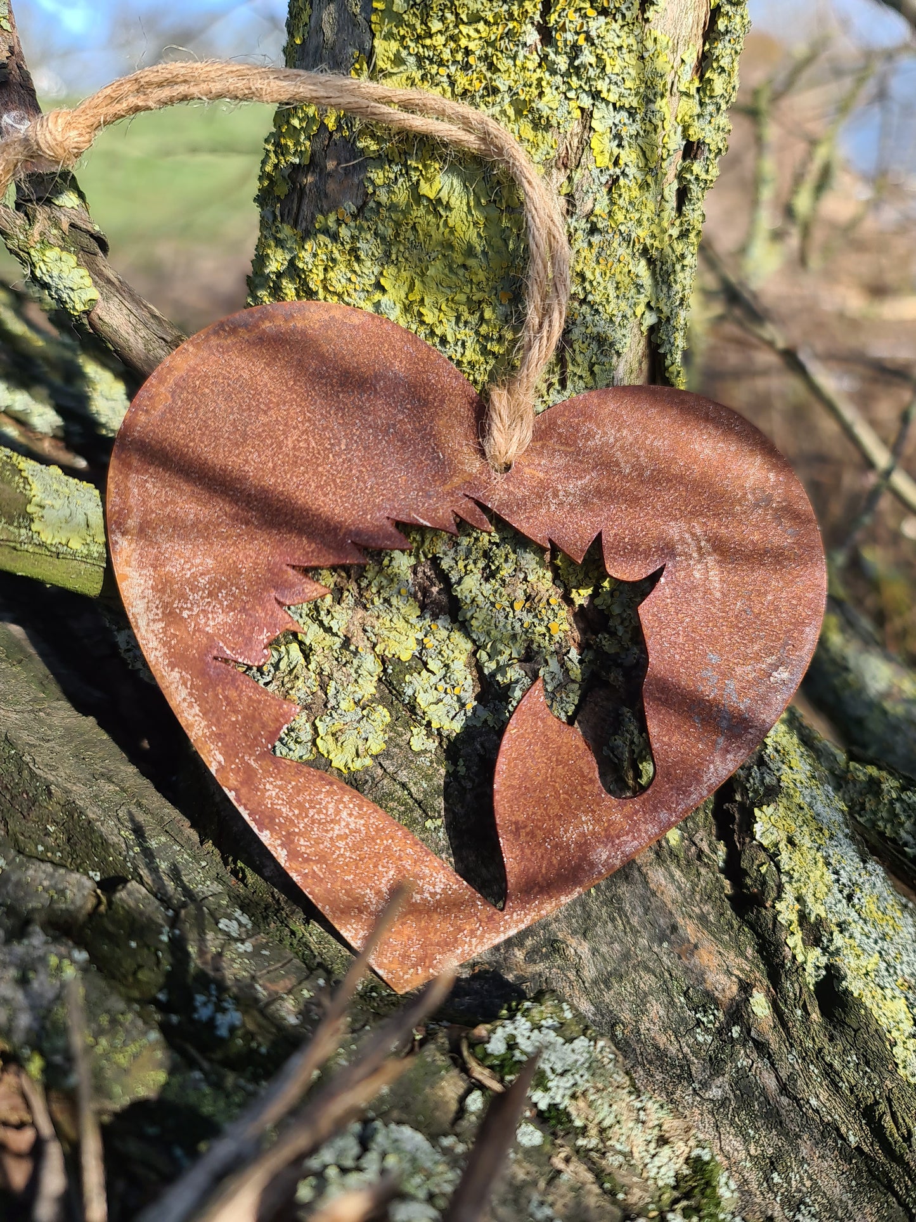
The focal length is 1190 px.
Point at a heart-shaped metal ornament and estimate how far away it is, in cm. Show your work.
Location: (396, 455)
Edge pixels: (113, 479), (782, 709)
Size in the image = sqrt((782 - 113)^2 + (709 - 479)^2) = 707 px
True size ≈ 9.8 cm
Distance from the camera = focal length * true size / size in the image = 1190 * 9.8 / 707 = 16.5 cm
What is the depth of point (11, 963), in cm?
14.4
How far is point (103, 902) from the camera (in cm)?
15.4
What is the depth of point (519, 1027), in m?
0.155
